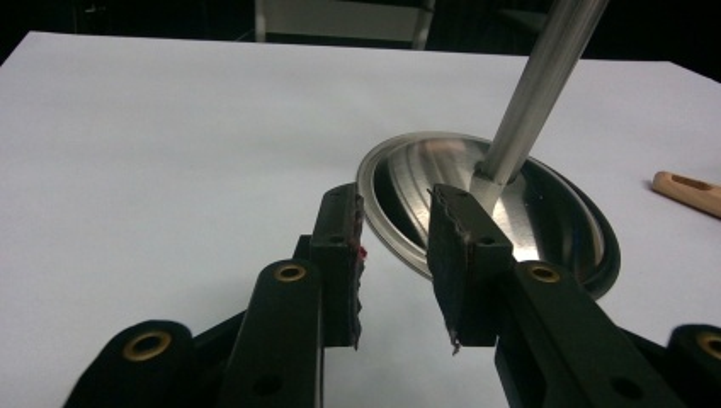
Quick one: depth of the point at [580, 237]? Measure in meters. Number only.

0.191

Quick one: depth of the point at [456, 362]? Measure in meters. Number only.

0.131

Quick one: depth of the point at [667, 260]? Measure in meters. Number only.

0.194

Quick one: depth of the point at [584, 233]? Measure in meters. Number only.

0.193

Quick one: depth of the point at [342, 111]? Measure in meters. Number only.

0.268

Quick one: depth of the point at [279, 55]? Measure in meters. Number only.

0.331

